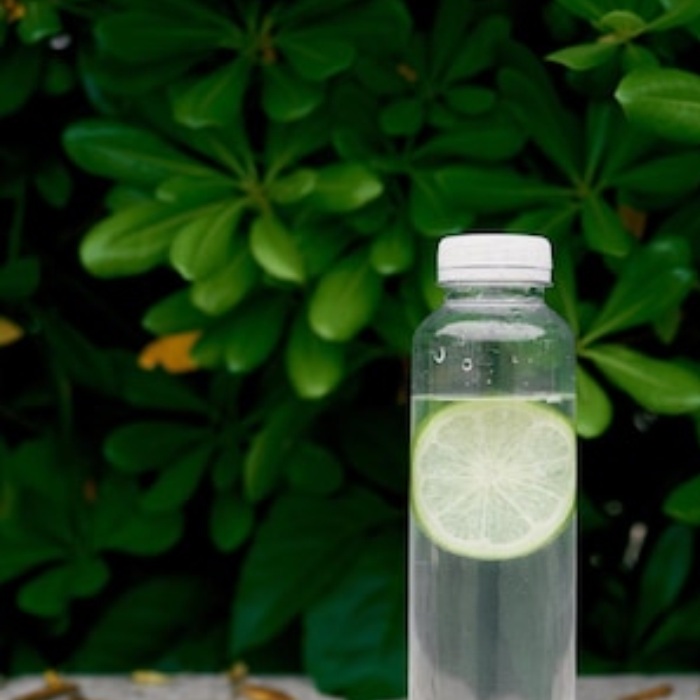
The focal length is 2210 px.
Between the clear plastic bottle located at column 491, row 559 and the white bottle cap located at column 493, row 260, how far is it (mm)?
roughly 97 mm
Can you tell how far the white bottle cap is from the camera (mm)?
roughly 692 mm
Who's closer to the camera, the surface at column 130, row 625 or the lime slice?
the lime slice
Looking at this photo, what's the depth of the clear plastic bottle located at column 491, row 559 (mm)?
roughly 705 mm
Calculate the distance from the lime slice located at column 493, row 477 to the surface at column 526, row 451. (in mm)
roughly 13 mm
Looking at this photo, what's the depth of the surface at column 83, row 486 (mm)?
roughly 954 mm
